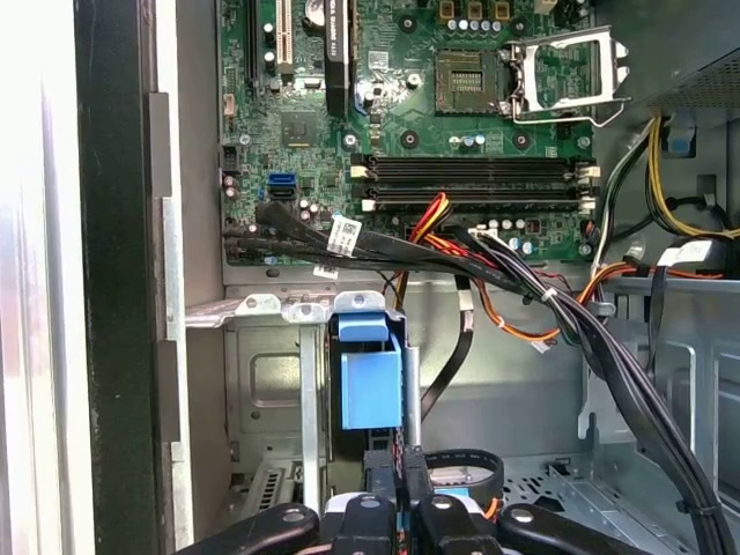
What's farther from the viewpoint: pixel (269, 391) or the silver sheet-metal cage at (272, 305)?
pixel (269, 391)
Based on this photo, what's the distance between pixel (542, 243) and the silver sheet-metal cage at (272, 305)?
approximately 22 centimetres
Find the depth of pixel (542, 243).
approximately 31 centimetres
Let me know the depth of pixel (664, 468).
approximately 20 centimetres
How far is pixel (619, 272) from where the picture was taken?
approximately 28 centimetres
